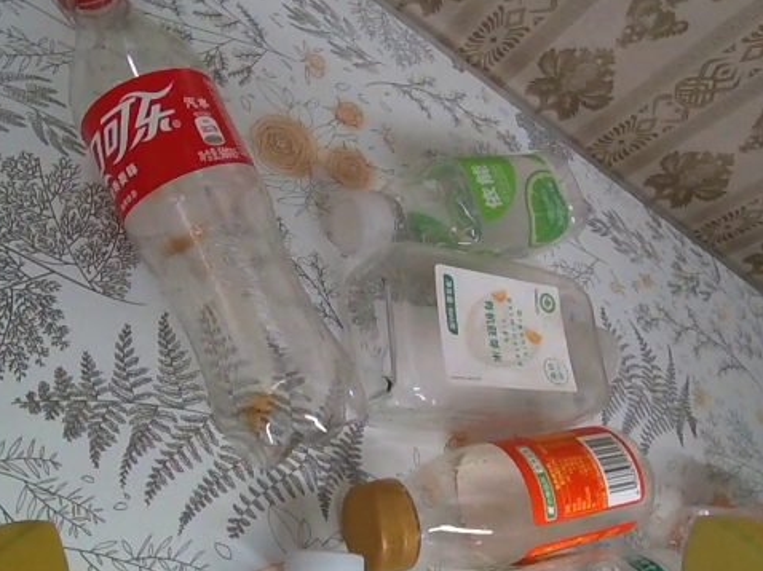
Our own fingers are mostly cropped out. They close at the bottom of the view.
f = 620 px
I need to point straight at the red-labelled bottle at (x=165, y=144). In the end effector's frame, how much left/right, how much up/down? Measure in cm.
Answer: Go 8.0 centimetres to the left and 2.8 centimetres up.
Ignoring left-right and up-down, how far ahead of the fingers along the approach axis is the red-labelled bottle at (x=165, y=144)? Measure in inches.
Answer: Around 7.1 inches forward.
